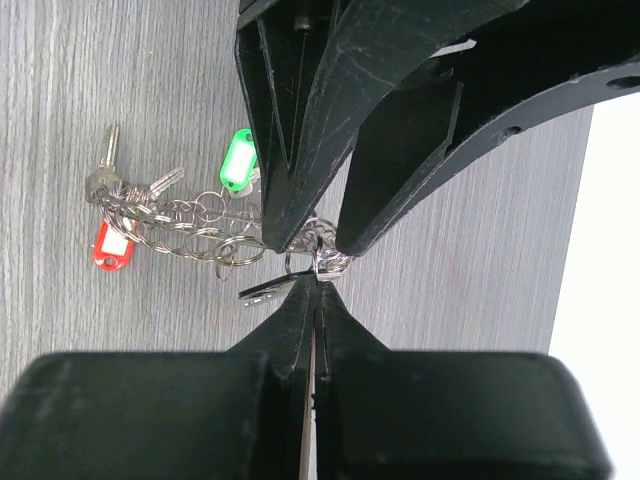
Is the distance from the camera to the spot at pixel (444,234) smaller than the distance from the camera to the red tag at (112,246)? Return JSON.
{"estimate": false}

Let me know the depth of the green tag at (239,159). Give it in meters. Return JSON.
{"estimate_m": 0.294}

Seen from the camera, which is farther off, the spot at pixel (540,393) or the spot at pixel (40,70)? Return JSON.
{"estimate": "spot at pixel (40,70)"}

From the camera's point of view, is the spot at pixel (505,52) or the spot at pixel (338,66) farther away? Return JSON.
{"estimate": "spot at pixel (505,52)"}

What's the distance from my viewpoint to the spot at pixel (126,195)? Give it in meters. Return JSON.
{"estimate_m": 0.256}

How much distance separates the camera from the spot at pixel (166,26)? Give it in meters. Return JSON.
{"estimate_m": 0.257}

